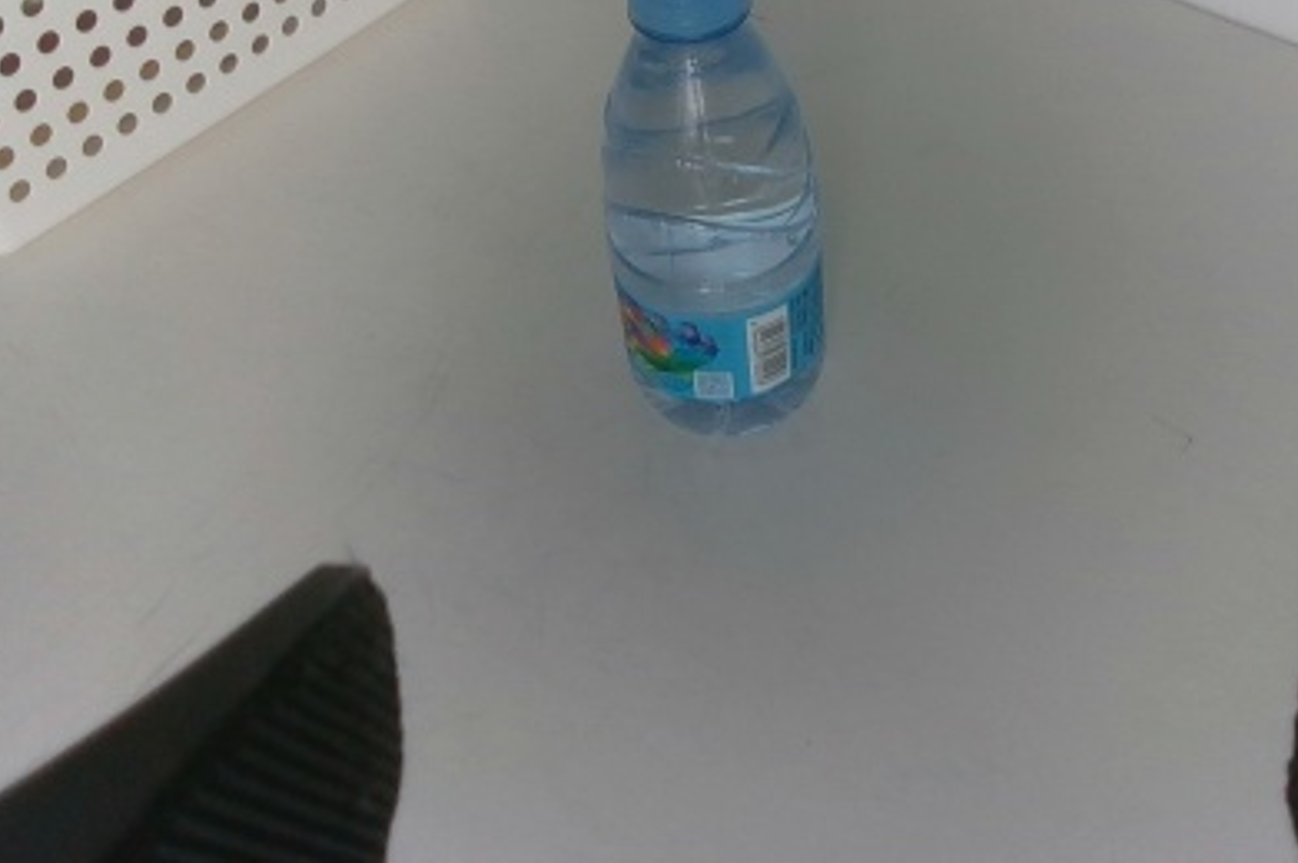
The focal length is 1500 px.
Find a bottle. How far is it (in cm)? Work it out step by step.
Pixel: (705, 197)
Endpoints: (606, 185), (818, 174)
Apparent size = √((818 − 606)² + (185 − 174)²) = 212 px
True size ≈ 6.0 cm
Distance = focal length × true size / apparent size = 1500 × 6.0 / 212 = 42.5 cm
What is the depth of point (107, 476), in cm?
47.5
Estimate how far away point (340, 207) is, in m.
0.567
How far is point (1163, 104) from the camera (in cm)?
59.5
